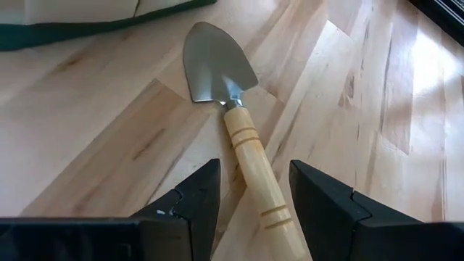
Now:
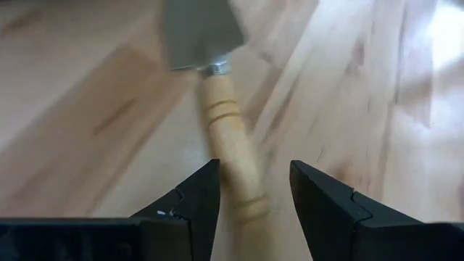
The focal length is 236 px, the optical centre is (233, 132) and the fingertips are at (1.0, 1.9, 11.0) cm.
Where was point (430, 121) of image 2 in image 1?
[409, 148]
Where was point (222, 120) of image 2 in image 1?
[246, 143]
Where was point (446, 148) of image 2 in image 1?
[422, 172]
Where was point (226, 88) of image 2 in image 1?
[247, 117]
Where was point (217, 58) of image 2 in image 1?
[236, 94]
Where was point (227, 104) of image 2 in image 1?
[248, 131]
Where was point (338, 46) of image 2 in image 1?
[333, 81]
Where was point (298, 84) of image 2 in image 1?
[299, 114]
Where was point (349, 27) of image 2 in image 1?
[341, 65]
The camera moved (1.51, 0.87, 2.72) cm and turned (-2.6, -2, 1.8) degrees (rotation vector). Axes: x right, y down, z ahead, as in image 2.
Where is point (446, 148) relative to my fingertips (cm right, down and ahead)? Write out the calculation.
In image 1: (422, 172)
Lens distortion: small
With the camera's turn undone = (422, 172) rotated by (2.6, 2, -1.8) degrees = (436, 156)
Shift in x = 436 - 446 = -10 px
Pixels from centre = 436 - 233 = 203 px
Depth = (focal length * move right - pixels from centre * move ahead) / shift = (236 * 1.51 - 203 * 2.72) / (-10) = (356.36 - 552.16) / (-10) = -195.8 / (-10) = 19.6 cm
Right of the camera ~ 18.0 cm
Down from the camera ~ 1.3 cm
From the fingertips = (right, down, depth) - fingertips = (18.0, 1.3, 19.6) - (1.0, 1.9, 11.0) = (17.0, -0.6, 8.6) cm
Would closing now pinch that exact spot? no
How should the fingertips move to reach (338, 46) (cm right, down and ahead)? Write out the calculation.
In image 1: (333, 81)
Lens distortion: small
With the camera's turn undone = (333, 81) rotated by (2.6, 2, -1.8) degrees = (342, 65)
Shift in y = 65 - 46 = 19 px
Pixels from centre = 65 - 132 = -67 px
Depth = (focal length * move down - pixels from centre * move ahead) / shift = (236 * 0.87 - (-67) * 2.72) / 19 = (205.32 - (-182.24)) / 19 = 387.56 / 19 = 20.4 cm
Right of the camera = (x - centre x) * depth / focal length = (338 - 233) * 20.4 / 236 = 9.1 cm
Down from the camera = (y - centre y) * depth / focal length = (46 - 132) * 20.4 / 236 = -7.4 cm
From the fingertips = (right, down, depth) - fingertips = (9.1, -7.4, 20.4) - (1.0, 1.9, 11.0) = (8.1, -9.3, 9.4) cm
Would closing now pinch that exact spot? no
